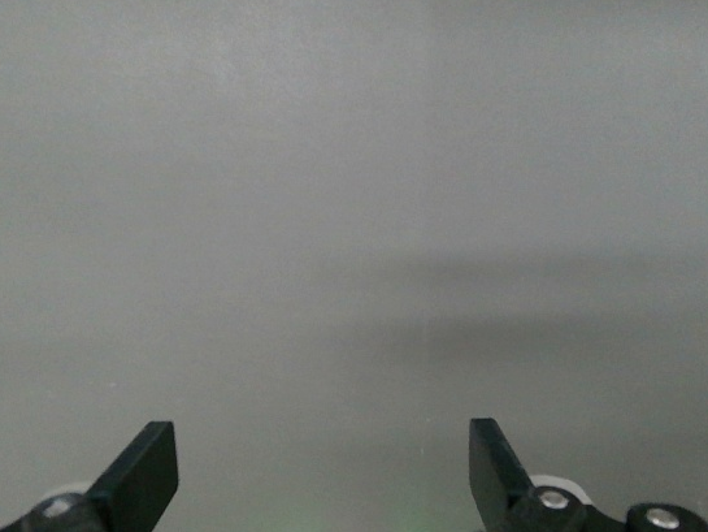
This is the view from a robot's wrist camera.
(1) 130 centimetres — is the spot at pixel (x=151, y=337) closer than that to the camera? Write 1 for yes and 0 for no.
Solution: 1
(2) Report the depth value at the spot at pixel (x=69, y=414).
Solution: 62.2 centimetres.
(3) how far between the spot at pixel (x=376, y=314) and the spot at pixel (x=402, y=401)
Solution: 11.6 centimetres.
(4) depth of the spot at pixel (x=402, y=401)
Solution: 60.9 centimetres.
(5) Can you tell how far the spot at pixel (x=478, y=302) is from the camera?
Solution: 57.6 centimetres.
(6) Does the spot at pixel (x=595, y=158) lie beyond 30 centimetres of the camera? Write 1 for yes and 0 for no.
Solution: 1
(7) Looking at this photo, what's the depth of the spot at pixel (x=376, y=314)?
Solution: 58.2 centimetres.
